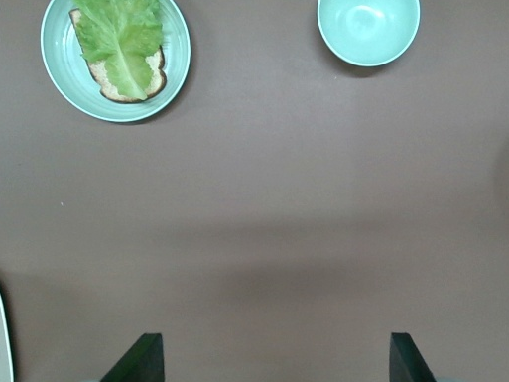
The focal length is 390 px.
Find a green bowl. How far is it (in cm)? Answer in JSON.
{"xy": [368, 11], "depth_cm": 53.4}
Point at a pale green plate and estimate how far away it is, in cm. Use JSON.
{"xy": [67, 70], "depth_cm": 53.2}
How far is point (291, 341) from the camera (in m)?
0.612
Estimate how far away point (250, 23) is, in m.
0.544
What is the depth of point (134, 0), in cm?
51.0
